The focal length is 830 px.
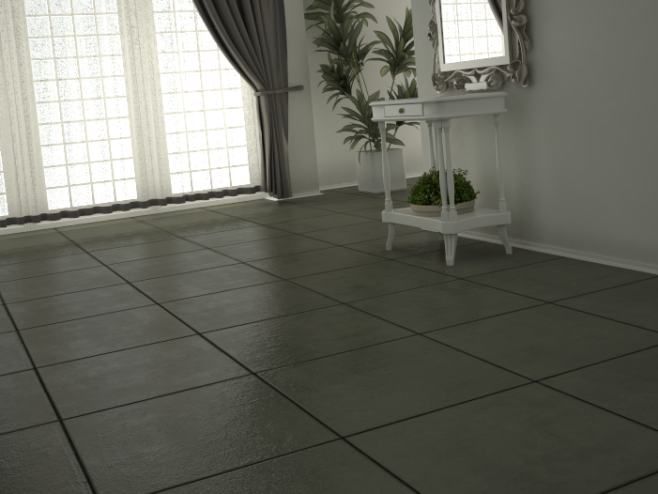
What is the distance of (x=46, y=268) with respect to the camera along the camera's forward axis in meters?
4.89

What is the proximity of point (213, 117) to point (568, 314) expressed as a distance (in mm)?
4381

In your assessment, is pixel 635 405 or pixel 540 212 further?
pixel 540 212

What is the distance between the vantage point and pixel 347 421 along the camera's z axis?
222 centimetres

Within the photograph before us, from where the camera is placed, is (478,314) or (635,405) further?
(478,314)

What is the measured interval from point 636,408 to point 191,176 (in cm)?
511

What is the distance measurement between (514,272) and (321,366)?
137cm

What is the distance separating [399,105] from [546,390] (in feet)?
7.01

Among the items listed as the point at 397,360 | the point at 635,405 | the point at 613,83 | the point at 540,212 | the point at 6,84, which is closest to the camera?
the point at 635,405

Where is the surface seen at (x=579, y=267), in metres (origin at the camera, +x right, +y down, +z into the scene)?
(1.12, 0.09, 3.70)

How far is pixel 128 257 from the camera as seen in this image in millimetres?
4988

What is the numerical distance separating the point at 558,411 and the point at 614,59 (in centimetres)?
191

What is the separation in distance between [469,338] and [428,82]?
7.71ft

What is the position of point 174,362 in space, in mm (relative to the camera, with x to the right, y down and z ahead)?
(-523, 385, 2866)

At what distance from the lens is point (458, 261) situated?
4.05m

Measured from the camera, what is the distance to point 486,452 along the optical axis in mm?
1958

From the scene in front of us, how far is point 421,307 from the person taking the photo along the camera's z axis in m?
3.27

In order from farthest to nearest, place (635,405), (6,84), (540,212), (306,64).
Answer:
(306,64) > (6,84) > (540,212) > (635,405)

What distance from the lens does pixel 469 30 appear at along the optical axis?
425cm

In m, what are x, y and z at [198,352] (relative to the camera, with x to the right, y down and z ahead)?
(-0.45, 0.36, 2.95)

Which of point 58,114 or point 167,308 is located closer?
point 167,308

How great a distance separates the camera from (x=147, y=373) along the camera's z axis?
2.77 m

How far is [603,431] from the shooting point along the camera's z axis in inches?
79.0
